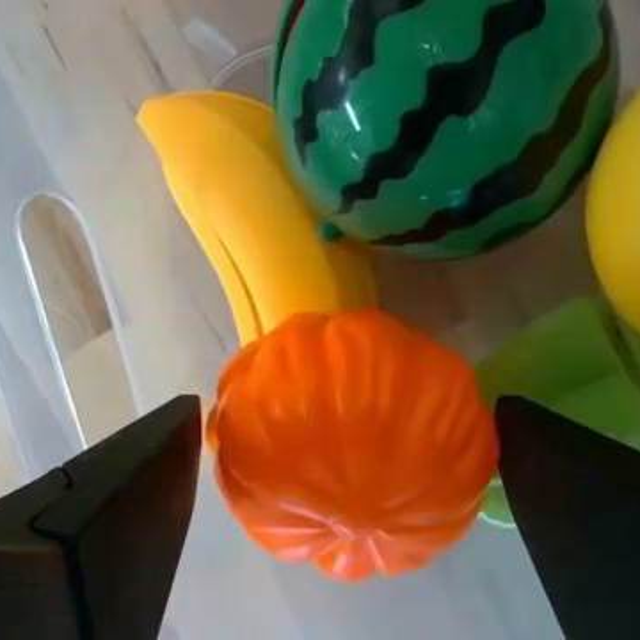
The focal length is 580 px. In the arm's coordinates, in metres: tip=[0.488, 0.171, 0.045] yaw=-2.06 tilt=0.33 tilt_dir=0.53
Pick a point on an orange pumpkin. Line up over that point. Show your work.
Orange pumpkin: pixel (349, 434)
Where the gripper would land: (361, 425)
Gap right in the image ≈ 0.000 m
Gap up in the image ≈ 0.004 m
Image right, in the arm's axes = (cos(yaw), sin(yaw)) = (cos(-2.06), sin(-2.06)) = (-0.470, -0.883)
Image up, in the arm's axes = (-sin(yaw), cos(yaw)) = (0.883, -0.470)
Move = gap right × image right + gap up × image up = 0.000 × (-0.470, -0.883) + 0.004 × (0.883, -0.470) = (0.004, -0.002) m
Target = tip + move = (0.488, 0.171) + (0.004, -0.002) = (0.492, 0.169) m
Length of the move = √(0.004² + (-0.002)²) = 0.004 m
Already lined up (within 0.02 m)? 0.004 < 0.02, so yes
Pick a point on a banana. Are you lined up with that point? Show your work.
Banana: pixel (290, 274)
Where the gripper would land: (361, 425)
Gap right in the image ≈ -0.018 m
Gap up in the image ≈ 0.028 m
Image right, in the arm's axes = (cos(yaw), sin(yaw)) = (cos(-2.06), sin(-2.06)) = (-0.470, -0.883)
Image up, in the arm's axes = (-sin(yaw), cos(yaw)) = (0.883, -0.470)
Move = gap right × image right + gap up × image up = -0.018 × (-0.470, -0.883) + 0.028 × (0.883, -0.470) = (0.033, 0.003) m
Target = tip + move = (0.488, 0.171) + (0.033, 0.003) = (0.521, 0.174) m
Length of the move = √(0.033² + 0.003²) = 0.033 m
Lined up (within 0.02 m)? 0.033 ≥ 0.02, so no
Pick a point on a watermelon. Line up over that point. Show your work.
Watermelon: pixel (443, 96)
Where the gripper would land: (361, 425)
Gap right in the image ≈ 0.014 m
Gap up in the image ≈ 0.057 m
Image right, in the arm's axes = (cos(yaw), sin(yaw)) = (cos(-2.06), sin(-2.06)) = (-0.470, -0.883)
Image up, in the arm's axes = (-sin(yaw), cos(yaw)) = (0.883, -0.470)
Move = gap right × image right + gap up × image up = 0.014 × (-0.470, -0.883) + 0.057 × (0.883, -0.470) = (0.044, -0.039) m
Target = tip + move = (0.488, 0.171) + (0.044, -0.039) = (0.532, 0.132) m
Length of the move = √(0.044² + (-0.039)²) = 0.059 m
Already lined up (within 0.02 m)? 0.059 ≥ 0.02, so no
